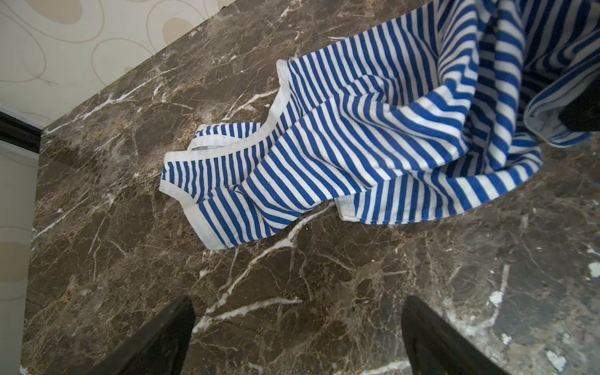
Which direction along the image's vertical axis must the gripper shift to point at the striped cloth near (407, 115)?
Head up to aim at the striped cloth.
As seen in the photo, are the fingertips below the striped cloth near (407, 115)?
Yes.
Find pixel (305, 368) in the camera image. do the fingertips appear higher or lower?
The fingertips are higher in the camera image.
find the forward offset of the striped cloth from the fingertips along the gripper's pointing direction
0.080 m from the fingertips.
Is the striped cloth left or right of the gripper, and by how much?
Something like 0.072 m right.
